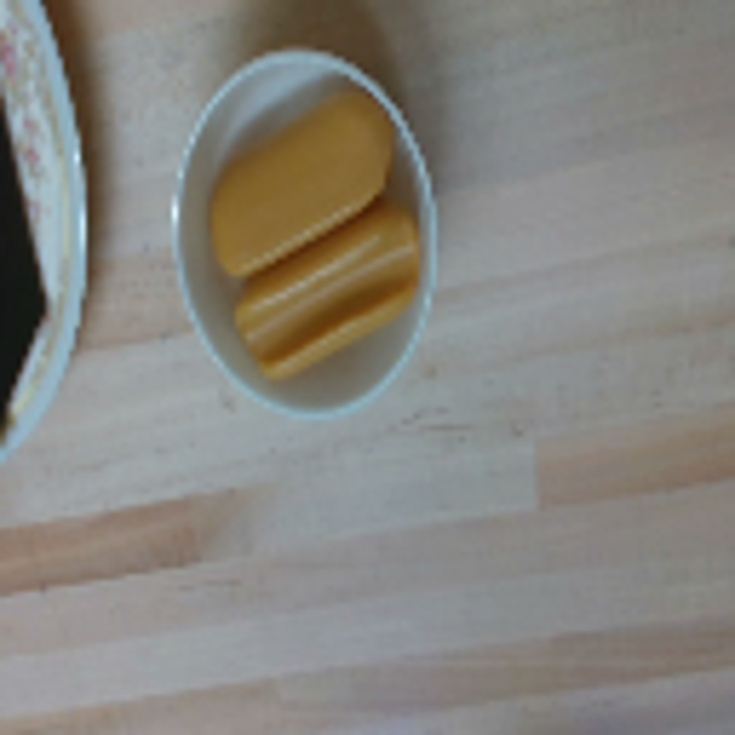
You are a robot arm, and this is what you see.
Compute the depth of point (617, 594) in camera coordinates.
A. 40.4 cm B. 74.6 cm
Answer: A
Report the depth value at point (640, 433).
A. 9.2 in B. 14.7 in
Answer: B
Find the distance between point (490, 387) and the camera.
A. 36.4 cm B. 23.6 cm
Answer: A
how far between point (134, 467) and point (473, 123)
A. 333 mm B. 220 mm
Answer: B
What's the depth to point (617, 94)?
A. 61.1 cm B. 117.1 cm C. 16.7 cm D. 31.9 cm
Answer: D
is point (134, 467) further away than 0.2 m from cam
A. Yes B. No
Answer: A
